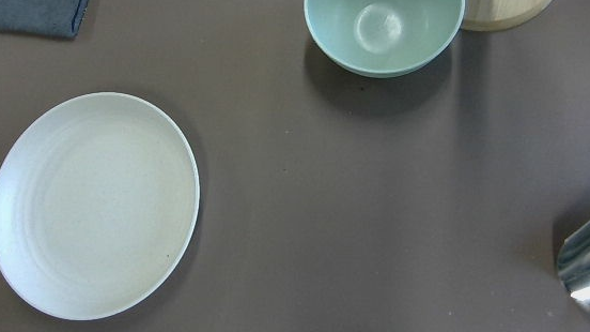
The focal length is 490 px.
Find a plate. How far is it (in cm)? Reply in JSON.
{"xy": [95, 199], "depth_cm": 46.4}
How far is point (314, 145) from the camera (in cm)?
44.8
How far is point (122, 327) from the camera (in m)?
0.427
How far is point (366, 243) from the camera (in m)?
0.416
